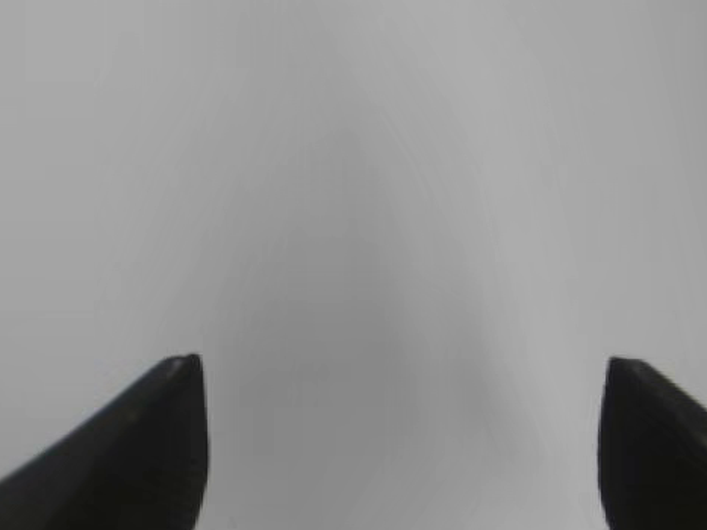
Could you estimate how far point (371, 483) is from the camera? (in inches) About 11.9 inches
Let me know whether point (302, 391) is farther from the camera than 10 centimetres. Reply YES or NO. YES
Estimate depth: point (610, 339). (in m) About 0.299 metres
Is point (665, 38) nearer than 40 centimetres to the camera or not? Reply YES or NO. YES
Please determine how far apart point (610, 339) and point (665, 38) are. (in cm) About 13.4 centimetres
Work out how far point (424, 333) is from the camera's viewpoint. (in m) About 0.309 metres
